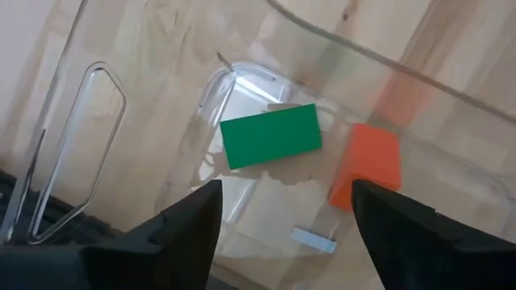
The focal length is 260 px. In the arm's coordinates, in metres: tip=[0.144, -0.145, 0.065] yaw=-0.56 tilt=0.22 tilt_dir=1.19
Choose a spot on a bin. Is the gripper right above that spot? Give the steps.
Bin: pixel (241, 76)
Going straight down, the gripper lands at: (278, 159)
Error right in the image ≈ -0.026 m
Error up in the image ≈ 0.059 m
Image right, in the arm's axes = (cos(yaw), sin(yaw)) = (cos(-0.56), sin(-0.56)) = (0.847, -0.531)
Image up, in the arm's axes = (-sin(yaw), cos(yaw)) = (0.531, 0.847)
Move = error right × image right + error up × image up = -0.026 × (0.847, -0.531) + 0.059 × (0.531, 0.847) = (0.009, 0.064) m
Goal = tip + move = (0.144, -0.145) + (0.009, 0.064) = (0.153, -0.081) m
Length of the move = √(0.009² + 0.064²) = 0.065 m
Lined up (within 0.02 m)? 0.065 ≥ 0.02, so no
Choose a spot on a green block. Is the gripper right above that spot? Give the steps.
Green block: pixel (270, 134)
Going straight down, the gripper lands at: (278, 159)
Error right in the image ≈ -0.006 m
Error up in the image ≈ 0.020 m
Image right, in the arm's axes = (cos(yaw), sin(yaw)) = (cos(-0.56), sin(-0.56)) = (0.847, -0.531)
Image up, in the arm's axes = (-sin(yaw), cos(yaw)) = (0.531, 0.847)
Move = error right × image right + error up × image up = -0.006 × (0.847, -0.531) + 0.020 × (0.531, 0.847) = (0.006, 0.020) m
Goal = tip + move = (0.144, -0.145) + (0.006, 0.020) = (0.150, -0.125) m
Length of the move = √(0.006² + 0.020²) = 0.021 m
Lined up (within 0.02 m)? 0.021 ≥ 0.02, so no
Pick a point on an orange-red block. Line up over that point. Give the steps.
Orange-red block: pixel (367, 164)
Going straight down, the gripper lands at: (278, 159)
Error right in the image ≈ 0.051 m
Error up in the image ≈ 0.004 m
Image right, in the arm's axes = (cos(yaw), sin(yaw)) = (cos(-0.56), sin(-0.56)) = (0.847, -0.531)
Image up, in the arm's axes = (-sin(yaw), cos(yaw)) = (0.531, 0.847)
Move = error right × image right + error up × image up = 0.051 × (0.847, -0.531) + 0.004 × (0.531, 0.847) = (0.045, -0.024) m
Goal = tip + move = (0.144, -0.145) + (0.045, -0.024) = (0.189, -0.169) m
Length of the move = √(0.045² + (-0.024)²) = 0.051 m
Lined up already (within 0.02 m)? 0.051 ≥ 0.02, so no
